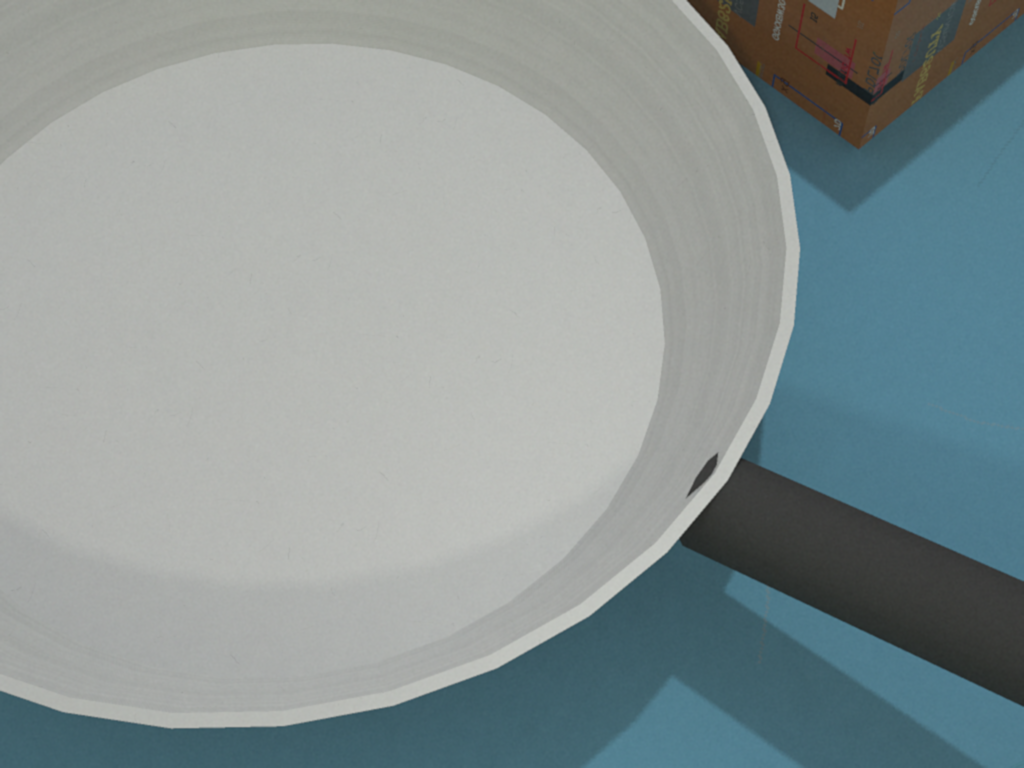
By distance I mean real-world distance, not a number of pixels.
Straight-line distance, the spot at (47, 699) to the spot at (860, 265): 23cm.
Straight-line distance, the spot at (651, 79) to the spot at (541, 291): 6cm.
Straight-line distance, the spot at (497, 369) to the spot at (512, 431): 2cm.
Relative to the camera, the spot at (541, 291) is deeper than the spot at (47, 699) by 10cm.
